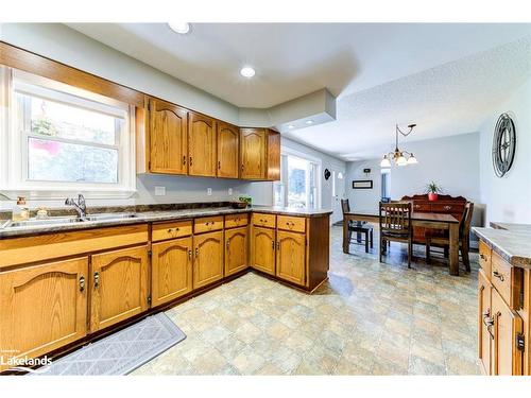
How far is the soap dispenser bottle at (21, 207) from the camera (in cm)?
151.5
